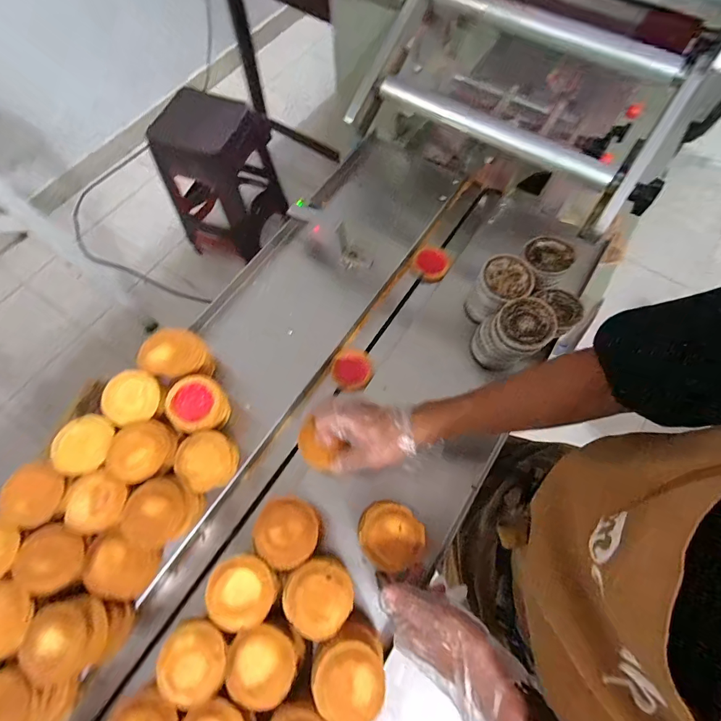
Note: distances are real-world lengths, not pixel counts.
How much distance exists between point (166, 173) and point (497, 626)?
1558mm

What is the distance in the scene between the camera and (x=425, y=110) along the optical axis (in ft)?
1.926

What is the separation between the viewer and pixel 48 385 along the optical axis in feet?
4.418

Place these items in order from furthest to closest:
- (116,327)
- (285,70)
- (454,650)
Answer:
(285,70)
(116,327)
(454,650)

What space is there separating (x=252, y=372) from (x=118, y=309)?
1120mm

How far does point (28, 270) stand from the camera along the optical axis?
1724 millimetres

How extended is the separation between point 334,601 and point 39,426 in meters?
1.432

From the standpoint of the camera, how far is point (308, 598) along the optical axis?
0.408 metres

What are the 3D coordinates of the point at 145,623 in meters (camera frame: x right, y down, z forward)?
(-0.274, 0.336, 0.490)

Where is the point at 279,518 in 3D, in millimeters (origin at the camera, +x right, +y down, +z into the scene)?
(-92, 180, 436)

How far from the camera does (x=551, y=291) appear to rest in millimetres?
576

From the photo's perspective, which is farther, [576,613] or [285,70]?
[285,70]

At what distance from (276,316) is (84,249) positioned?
56.41 inches

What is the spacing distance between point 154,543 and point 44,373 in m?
1.252

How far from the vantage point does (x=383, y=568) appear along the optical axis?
17.64 inches

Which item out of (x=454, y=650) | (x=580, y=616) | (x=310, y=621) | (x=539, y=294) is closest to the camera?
(x=580, y=616)

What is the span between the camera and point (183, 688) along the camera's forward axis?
376 mm

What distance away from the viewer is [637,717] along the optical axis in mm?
213

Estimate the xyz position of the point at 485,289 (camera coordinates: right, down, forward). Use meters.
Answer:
(0.182, -0.103, 0.556)

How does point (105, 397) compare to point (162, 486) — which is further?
point (105, 397)

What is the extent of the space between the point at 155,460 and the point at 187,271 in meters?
1.304

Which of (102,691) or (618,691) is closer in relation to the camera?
(618,691)

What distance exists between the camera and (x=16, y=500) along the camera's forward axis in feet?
1.470
